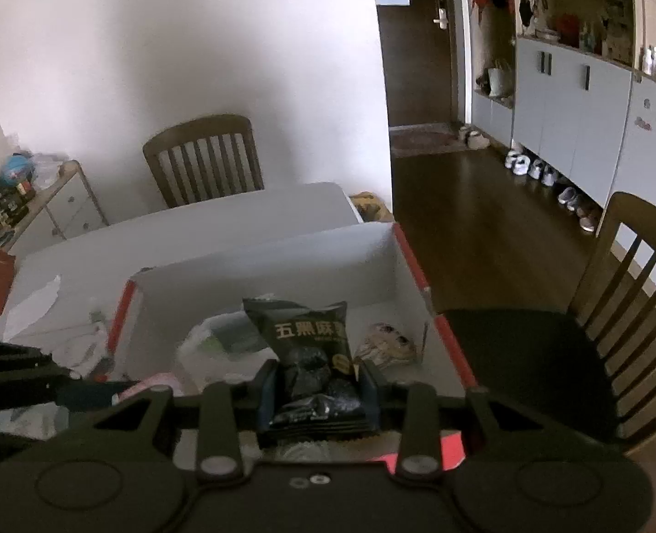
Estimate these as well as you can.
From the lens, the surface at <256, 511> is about 42 mm away.
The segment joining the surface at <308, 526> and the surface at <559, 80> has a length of 2266 mm.
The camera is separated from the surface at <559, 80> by 1437 mm.
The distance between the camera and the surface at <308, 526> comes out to 40 mm.
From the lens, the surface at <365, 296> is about 373 mm away.
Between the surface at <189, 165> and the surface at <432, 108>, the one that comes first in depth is the surface at <189, 165>.
